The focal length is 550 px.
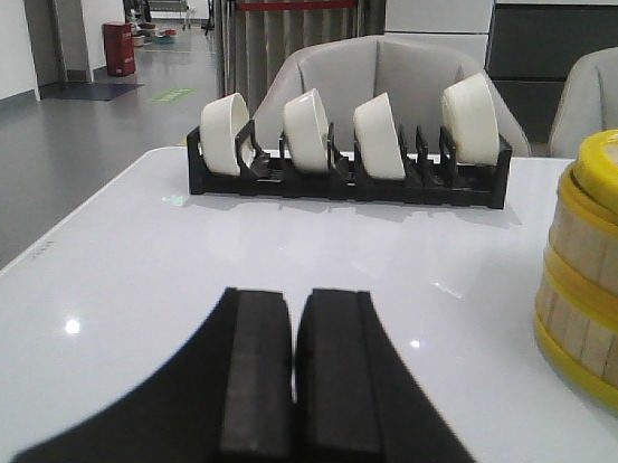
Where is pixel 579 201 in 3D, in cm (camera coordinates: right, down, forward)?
(18.3, -2.0, 37.9)

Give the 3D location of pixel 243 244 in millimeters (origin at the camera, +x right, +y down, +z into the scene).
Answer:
(-72, 14, 594)

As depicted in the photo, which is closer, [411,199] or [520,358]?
[520,358]

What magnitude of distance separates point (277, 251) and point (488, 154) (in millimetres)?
297

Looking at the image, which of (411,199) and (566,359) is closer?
(566,359)

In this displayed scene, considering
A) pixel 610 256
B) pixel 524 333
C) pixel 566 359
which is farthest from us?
pixel 524 333

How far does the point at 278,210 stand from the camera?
67.8cm

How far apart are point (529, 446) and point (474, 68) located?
805 mm

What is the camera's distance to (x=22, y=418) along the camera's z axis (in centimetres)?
35.9

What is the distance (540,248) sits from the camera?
1.959ft

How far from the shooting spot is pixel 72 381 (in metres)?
0.391

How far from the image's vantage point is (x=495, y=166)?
68.7 centimetres

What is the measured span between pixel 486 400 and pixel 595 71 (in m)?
0.862

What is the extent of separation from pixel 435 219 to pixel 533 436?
0.338 metres

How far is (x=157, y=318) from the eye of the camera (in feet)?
1.523

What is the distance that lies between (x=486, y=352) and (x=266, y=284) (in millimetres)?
201

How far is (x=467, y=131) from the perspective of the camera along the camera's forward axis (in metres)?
0.670

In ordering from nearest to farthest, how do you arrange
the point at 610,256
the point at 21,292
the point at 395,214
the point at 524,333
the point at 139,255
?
1. the point at 610,256
2. the point at 524,333
3. the point at 21,292
4. the point at 139,255
5. the point at 395,214

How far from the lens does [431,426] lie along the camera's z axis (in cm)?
7.8

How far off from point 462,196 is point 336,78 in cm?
44.9

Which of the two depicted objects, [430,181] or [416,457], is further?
[430,181]

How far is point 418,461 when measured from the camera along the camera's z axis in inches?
2.80

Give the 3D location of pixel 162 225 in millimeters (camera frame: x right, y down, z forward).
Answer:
(-171, -7, 635)
